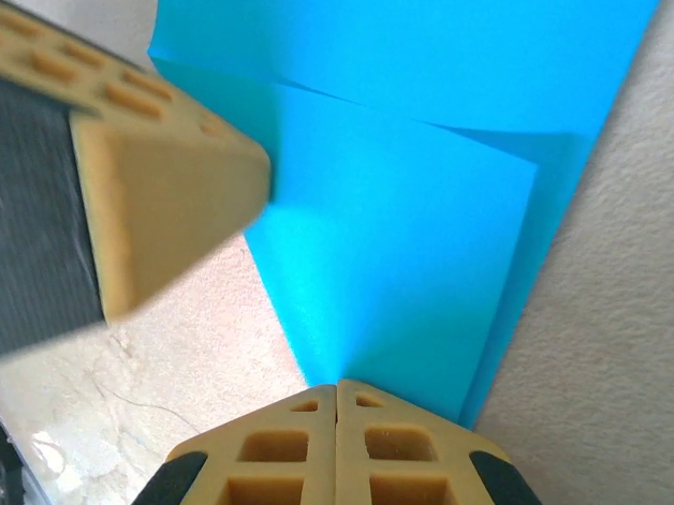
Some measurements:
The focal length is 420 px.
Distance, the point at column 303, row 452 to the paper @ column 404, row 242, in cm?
4
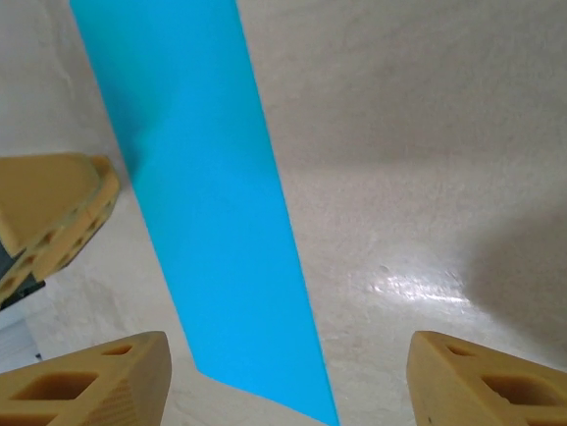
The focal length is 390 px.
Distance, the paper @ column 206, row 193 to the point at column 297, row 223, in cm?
5
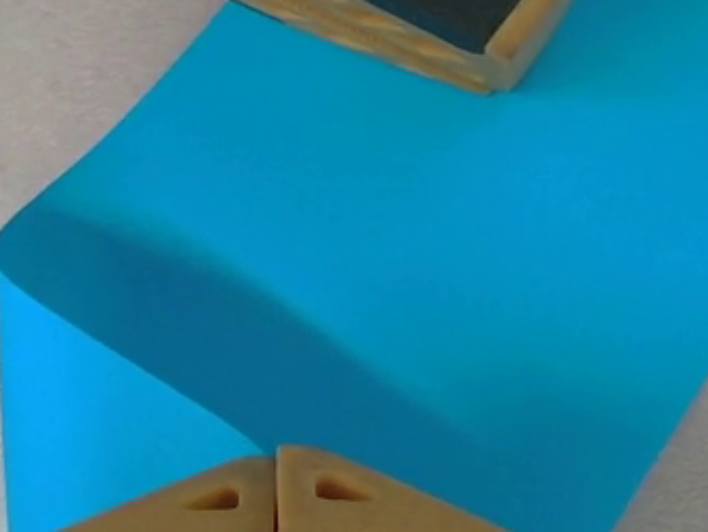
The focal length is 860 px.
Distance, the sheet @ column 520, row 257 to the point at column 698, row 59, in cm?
4
